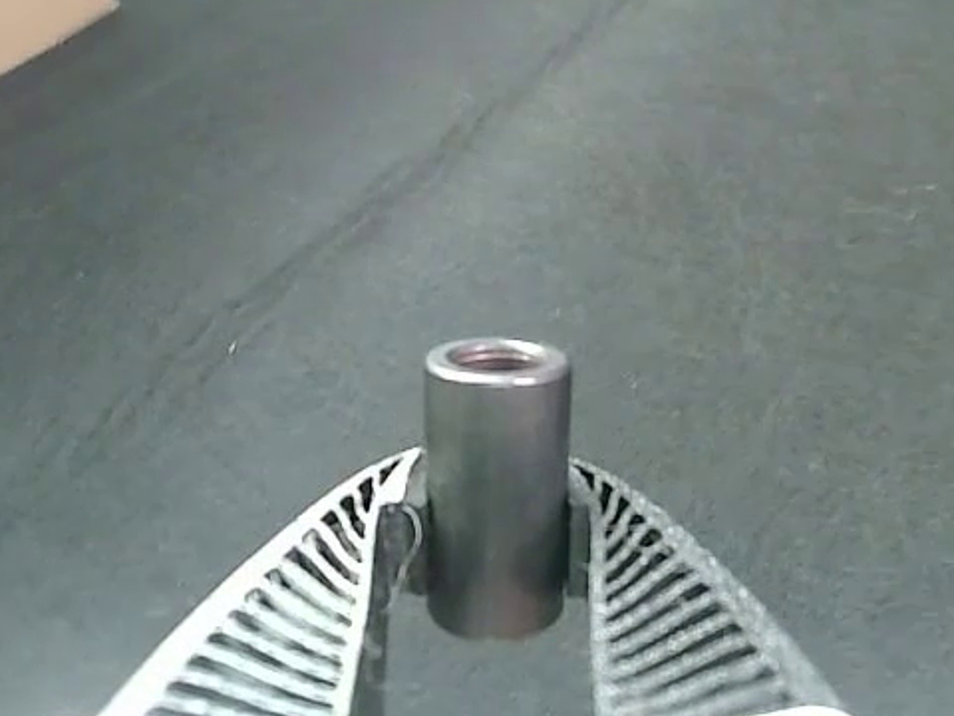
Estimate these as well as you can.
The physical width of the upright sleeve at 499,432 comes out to 1.9 cm.
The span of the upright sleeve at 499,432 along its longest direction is 4.0 cm.
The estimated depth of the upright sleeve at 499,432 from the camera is 11.5 cm.
